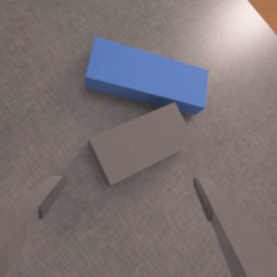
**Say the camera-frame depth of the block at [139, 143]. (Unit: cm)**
Roughly 28.1 cm from the viewpoint.

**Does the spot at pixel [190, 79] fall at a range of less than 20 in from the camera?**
Yes.

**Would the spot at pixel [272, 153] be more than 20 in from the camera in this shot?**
No.

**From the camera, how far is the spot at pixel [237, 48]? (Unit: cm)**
39.3 cm, roughly.

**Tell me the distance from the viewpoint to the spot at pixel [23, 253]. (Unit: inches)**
It's 10.3 in away.

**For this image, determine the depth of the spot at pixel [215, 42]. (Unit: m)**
It's 0.386 m away.

